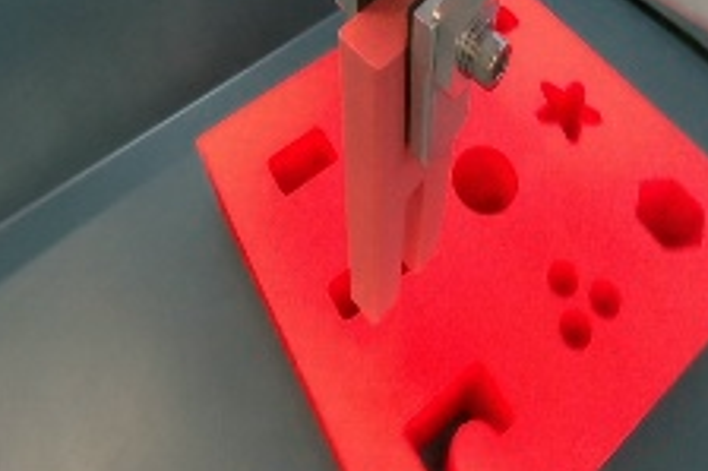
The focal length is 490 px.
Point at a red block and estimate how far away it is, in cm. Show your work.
Pixel: (592, 251)
Opposite edges: (313, 401), (617, 76)
Size in pixels = sqrt((617 - 313)^2 + (401 - 76)^2) = 445 px
Physical size ≈ 22.6 cm
Distance from the camera = focal length * physical size / size in pixels = 490 * 22.6 / 445 = 24.9 cm
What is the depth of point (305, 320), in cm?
23.2
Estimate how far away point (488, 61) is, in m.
0.109
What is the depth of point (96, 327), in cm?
28.8
